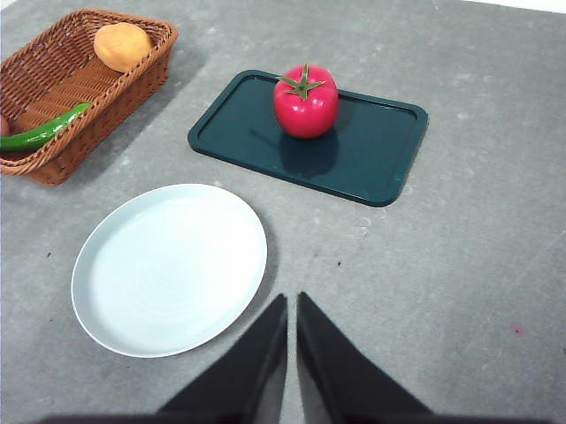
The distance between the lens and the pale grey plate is 393 mm.
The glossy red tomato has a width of 74 mm.
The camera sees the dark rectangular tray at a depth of 464 mm.
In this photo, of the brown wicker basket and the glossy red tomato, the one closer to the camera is the glossy red tomato.
